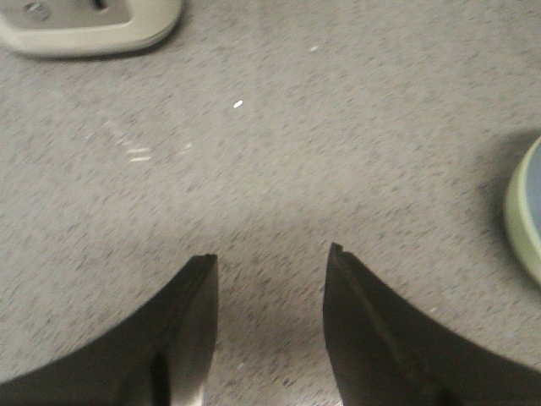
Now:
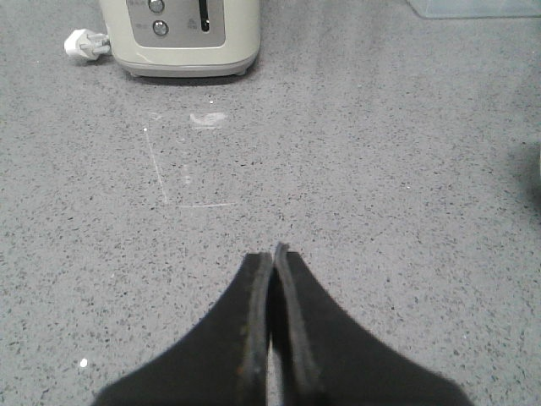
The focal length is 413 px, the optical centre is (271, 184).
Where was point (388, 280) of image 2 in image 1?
hidden
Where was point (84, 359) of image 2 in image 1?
out of view
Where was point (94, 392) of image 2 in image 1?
out of view
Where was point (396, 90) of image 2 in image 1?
[357, 55]
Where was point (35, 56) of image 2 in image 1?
out of view
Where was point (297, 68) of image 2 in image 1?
[235, 20]
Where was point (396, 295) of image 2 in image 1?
hidden
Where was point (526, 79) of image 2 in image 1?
[513, 25]
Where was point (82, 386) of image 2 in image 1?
out of view
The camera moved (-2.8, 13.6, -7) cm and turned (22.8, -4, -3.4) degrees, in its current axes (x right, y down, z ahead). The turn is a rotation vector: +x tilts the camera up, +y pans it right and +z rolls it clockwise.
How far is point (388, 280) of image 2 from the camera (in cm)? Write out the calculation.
Same point in image 1: hidden, so can't triangulate
Depth ≈ 26.7 cm
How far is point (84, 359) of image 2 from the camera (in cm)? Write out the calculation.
Same point in image 1: out of view, so can't triangulate
Depth ≈ 22.9 cm
